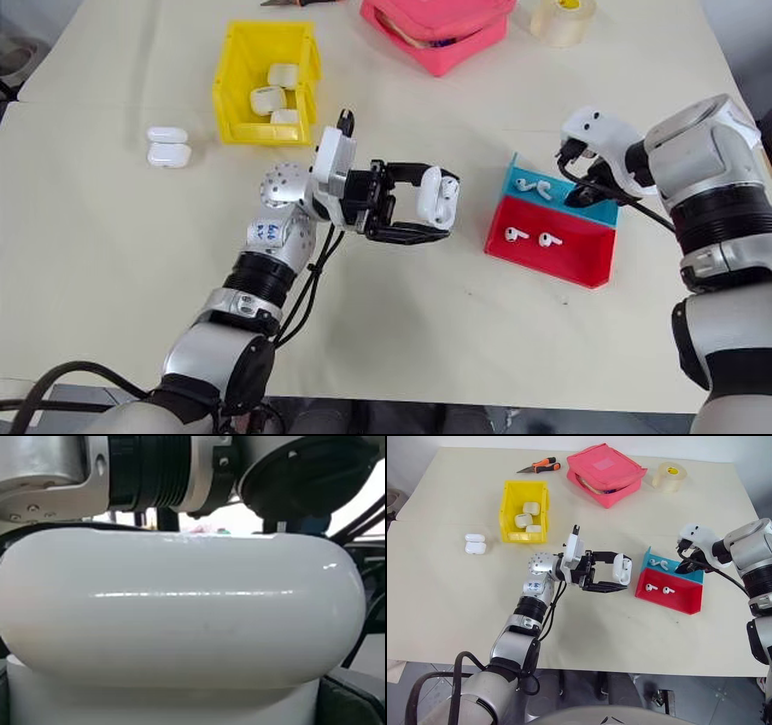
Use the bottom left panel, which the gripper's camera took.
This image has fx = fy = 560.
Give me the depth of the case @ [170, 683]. 8.0 centimetres.
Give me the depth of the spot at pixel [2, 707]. 8.3 centimetres.
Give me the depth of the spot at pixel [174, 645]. 7.6 centimetres.
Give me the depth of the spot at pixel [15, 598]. 7.6 centimetres.
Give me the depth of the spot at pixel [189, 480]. 28.8 centimetres.
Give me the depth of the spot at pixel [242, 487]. 29.9 centimetres.
